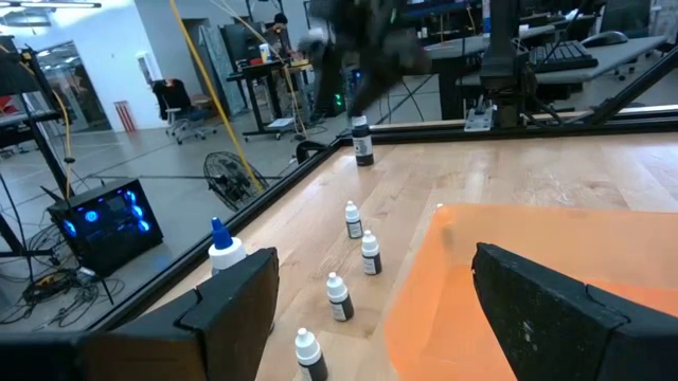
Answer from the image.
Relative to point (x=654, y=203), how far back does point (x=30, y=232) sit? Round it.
7 feet
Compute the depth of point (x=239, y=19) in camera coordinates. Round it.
14 feet
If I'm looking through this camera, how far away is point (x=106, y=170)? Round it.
13 feet
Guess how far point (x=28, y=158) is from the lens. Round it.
15 feet
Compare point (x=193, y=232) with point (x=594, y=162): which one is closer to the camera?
Point (x=594, y=162)
